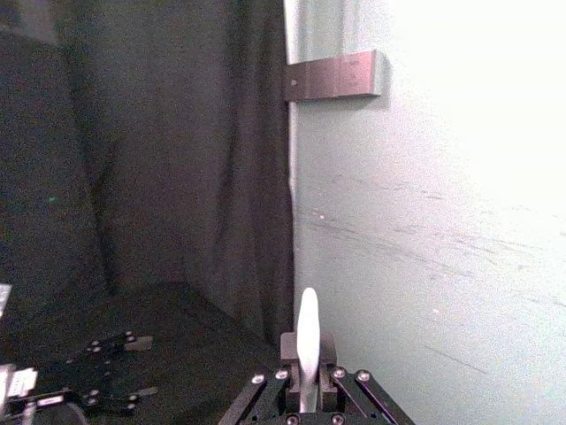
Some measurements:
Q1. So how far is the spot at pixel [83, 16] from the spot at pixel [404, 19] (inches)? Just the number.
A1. 25.0

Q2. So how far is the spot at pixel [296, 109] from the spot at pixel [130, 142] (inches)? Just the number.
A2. 16.6

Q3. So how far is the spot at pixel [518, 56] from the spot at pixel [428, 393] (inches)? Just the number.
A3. 27.3

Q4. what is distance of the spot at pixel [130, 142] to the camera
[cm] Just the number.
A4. 79.3

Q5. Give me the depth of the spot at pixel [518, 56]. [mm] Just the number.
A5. 553

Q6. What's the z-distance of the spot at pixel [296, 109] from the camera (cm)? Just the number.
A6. 92.1

